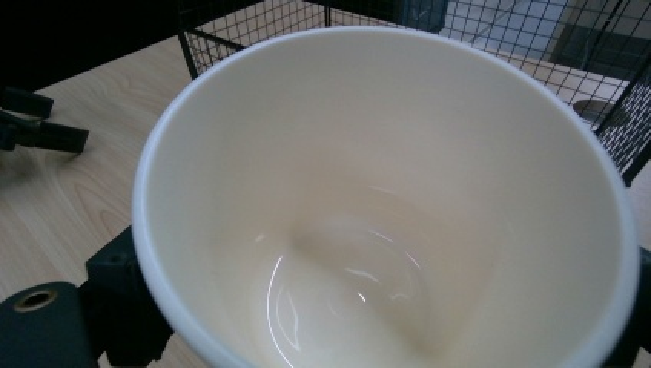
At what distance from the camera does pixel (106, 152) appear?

around 32.7 centimetres

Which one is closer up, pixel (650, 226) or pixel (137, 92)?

pixel (650, 226)

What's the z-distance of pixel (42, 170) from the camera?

around 31.2 centimetres

